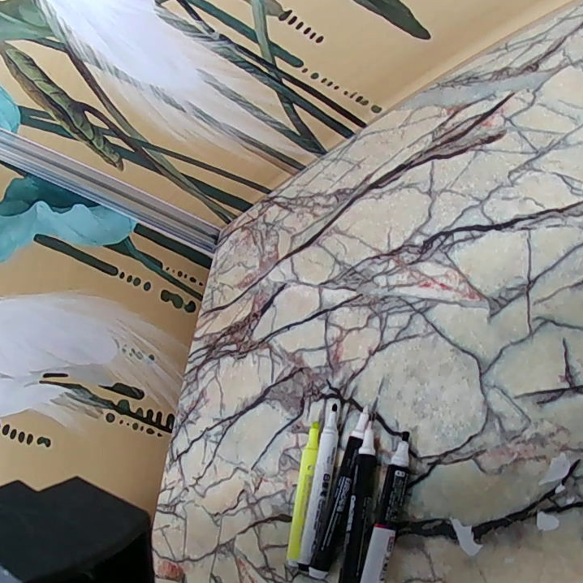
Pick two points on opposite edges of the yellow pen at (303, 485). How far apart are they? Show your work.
Actual size ~ 12.2 cm
Endpoints: (289, 565), (315, 422)
Size in pixels = sqrt((315 - 289)**2 + (565 - 422)**2) = 145 px
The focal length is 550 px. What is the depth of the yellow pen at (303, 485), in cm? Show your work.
Distance from the camera = focal length * actual size / size in pixels = 550 * 12.2 / 145 = 46.3 cm
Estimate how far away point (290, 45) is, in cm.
52.2
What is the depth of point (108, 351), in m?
0.78
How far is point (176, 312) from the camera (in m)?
0.86
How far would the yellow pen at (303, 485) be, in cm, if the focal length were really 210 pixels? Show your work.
Distance from the camera = focal length * actual size / size in pixels = 210 * 12.2 / 145 = 17.7 cm
